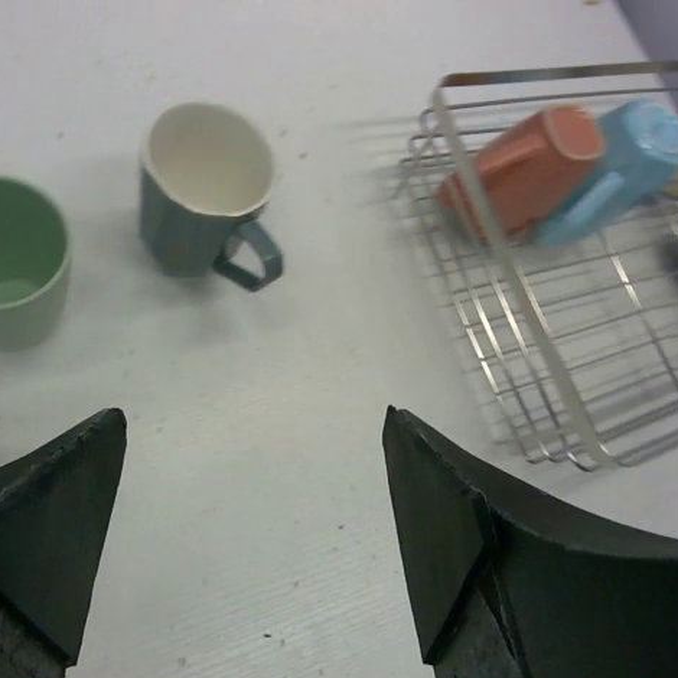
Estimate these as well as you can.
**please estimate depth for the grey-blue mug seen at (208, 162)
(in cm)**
Looks like 34.6 centimeters.

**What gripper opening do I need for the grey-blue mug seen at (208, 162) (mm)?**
Somewhere near 76 millimeters.

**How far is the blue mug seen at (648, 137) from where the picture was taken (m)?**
The blue mug seen at (648, 137) sits about 0.425 meters away.

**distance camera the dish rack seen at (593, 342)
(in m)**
It's 0.527 meters away.

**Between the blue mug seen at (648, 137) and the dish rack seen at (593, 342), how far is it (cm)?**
I'd say 18.6 centimeters.

